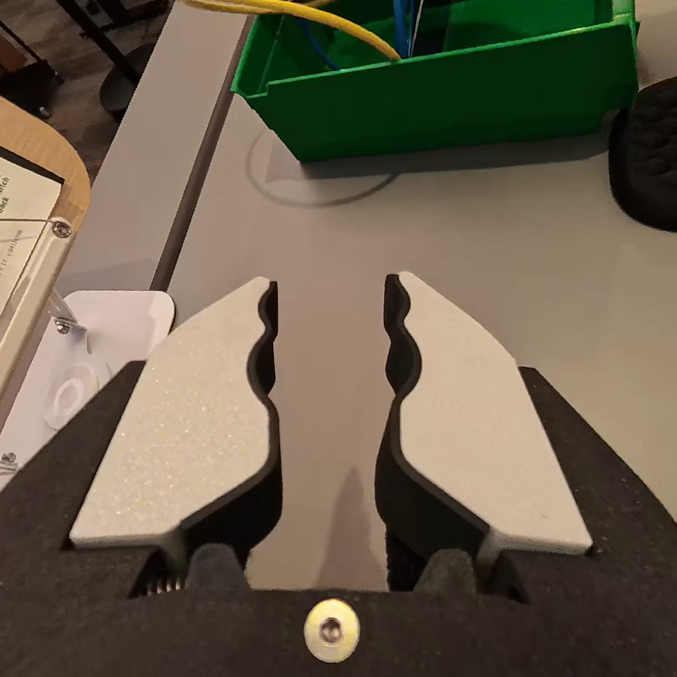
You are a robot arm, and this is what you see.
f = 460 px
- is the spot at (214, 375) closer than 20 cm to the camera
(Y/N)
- Y
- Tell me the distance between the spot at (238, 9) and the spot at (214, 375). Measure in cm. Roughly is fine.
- 31 cm
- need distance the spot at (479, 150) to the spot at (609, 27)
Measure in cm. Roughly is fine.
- 13 cm
